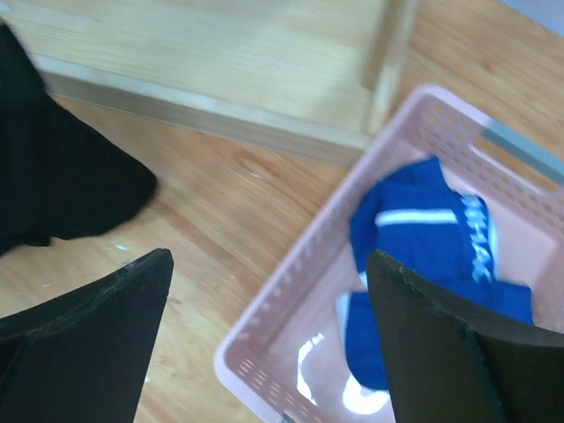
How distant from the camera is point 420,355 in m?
0.09

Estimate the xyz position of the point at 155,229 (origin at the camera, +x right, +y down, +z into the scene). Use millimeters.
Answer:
(-126, 18, 380)

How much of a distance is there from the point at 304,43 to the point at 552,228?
1.045 feet

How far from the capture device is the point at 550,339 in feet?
0.20

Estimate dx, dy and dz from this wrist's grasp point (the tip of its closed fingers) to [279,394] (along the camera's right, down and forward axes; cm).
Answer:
(0.4, 12.7, 15.2)

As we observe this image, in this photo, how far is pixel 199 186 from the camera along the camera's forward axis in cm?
39.0

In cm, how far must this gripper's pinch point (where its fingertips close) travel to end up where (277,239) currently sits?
22.6

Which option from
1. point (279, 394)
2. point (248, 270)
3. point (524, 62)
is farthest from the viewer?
point (524, 62)

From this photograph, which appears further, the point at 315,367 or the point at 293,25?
the point at 293,25

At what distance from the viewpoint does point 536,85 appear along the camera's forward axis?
41.4 centimetres

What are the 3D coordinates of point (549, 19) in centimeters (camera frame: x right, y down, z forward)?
(30.7, -22.0, 42.8)

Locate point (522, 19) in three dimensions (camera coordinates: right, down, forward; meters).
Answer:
(0.282, -0.225, 0.437)

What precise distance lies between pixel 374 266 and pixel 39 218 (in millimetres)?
273

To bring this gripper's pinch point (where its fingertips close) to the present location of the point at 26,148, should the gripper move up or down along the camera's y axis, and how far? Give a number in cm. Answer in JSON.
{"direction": "up", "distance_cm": 5.8}

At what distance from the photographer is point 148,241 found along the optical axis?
376 mm

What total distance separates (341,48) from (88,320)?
41.1cm

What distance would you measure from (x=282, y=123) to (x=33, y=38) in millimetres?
323

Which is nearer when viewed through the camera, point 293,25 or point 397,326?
point 397,326

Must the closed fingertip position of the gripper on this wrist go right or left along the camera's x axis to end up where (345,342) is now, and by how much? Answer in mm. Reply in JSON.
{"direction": "right", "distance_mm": 59}

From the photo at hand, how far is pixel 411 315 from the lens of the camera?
0.10m

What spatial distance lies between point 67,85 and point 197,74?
0.440 ft

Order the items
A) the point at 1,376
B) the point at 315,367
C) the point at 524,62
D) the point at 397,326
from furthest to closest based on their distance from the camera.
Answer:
1. the point at 524,62
2. the point at 315,367
3. the point at 397,326
4. the point at 1,376

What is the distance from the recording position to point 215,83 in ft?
1.36

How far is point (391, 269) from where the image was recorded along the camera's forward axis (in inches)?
4.69

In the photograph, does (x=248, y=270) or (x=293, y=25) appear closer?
(x=248, y=270)

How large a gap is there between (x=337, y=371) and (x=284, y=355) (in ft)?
0.17

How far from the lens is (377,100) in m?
0.35
